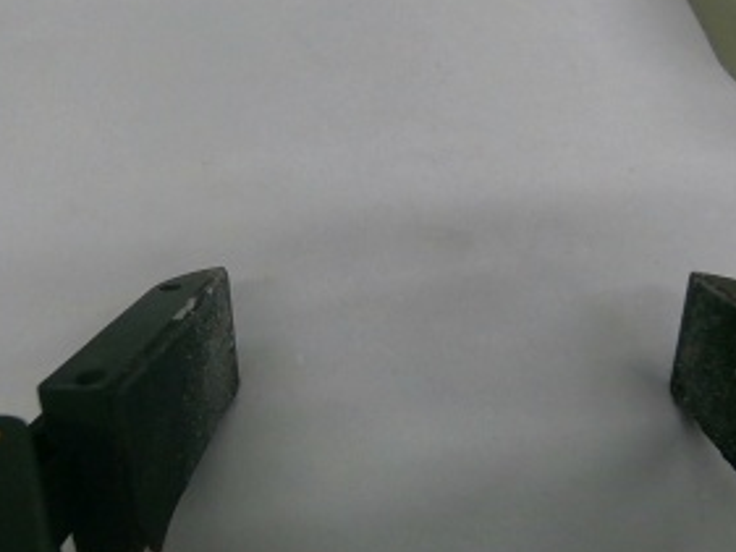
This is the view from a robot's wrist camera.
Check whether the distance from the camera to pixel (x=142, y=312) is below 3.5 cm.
nope

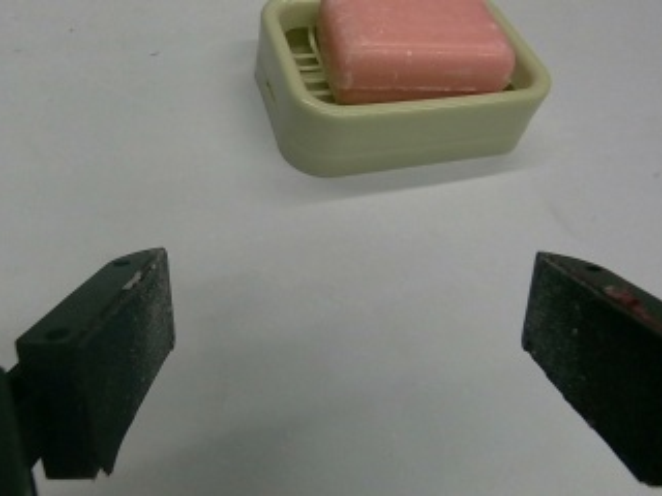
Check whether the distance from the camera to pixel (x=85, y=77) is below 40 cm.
yep

